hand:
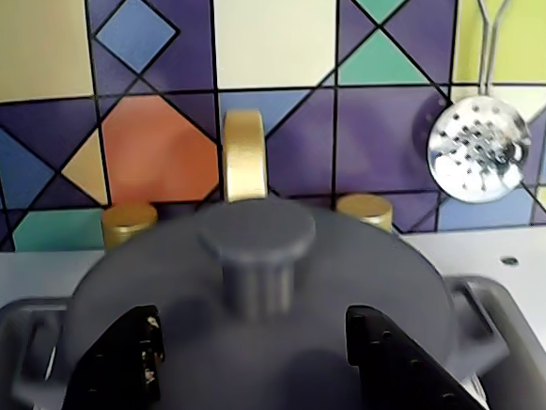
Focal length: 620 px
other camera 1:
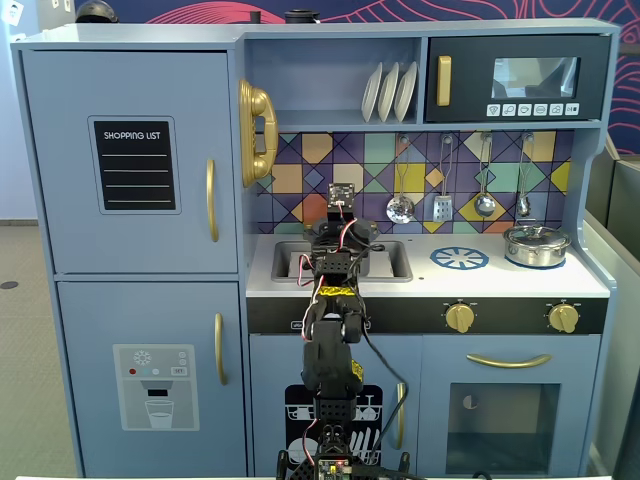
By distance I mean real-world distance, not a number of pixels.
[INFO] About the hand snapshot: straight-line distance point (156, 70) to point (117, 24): 2.8 centimetres.
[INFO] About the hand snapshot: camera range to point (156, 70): 29.7 centimetres.
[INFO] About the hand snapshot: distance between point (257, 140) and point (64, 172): 13.3 centimetres.
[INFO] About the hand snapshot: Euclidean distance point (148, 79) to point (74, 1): 5.0 centimetres.
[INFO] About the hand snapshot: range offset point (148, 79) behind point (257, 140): 6.1 centimetres.
